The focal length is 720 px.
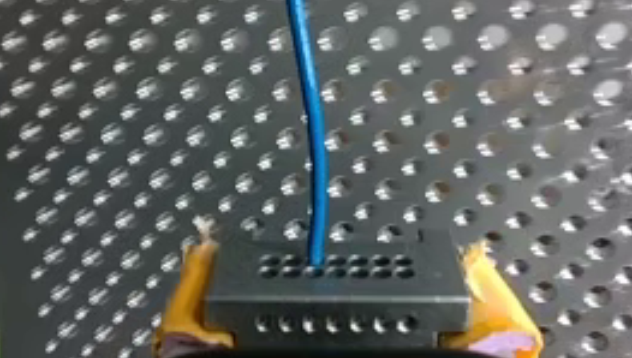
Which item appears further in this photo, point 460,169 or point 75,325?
point 75,325

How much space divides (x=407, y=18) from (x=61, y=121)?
0.158 m

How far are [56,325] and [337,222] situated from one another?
0.518 feet

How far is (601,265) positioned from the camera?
278 mm

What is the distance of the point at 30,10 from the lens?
30.6 centimetres

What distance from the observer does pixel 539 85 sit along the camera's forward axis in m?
0.262

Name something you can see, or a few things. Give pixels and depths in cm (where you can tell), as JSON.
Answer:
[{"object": "grey connector", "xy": [337, 306], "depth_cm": 10.9}, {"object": "blue cable", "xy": [303, 78]}]

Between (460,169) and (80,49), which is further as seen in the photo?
(80,49)

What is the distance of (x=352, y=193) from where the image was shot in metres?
0.295

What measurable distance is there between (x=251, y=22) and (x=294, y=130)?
46 millimetres

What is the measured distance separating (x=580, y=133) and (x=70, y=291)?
24.1cm

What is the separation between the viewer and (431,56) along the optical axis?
0.880 ft

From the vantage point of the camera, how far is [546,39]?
0.841ft

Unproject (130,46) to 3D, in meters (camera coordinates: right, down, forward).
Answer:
(-0.076, -0.054, 0.299)

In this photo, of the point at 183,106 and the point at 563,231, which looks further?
the point at 183,106

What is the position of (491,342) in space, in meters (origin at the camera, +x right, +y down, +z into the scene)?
(0.028, 0.026, 0.114)

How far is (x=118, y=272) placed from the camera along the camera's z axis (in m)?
0.339

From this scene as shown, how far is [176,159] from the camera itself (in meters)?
0.313
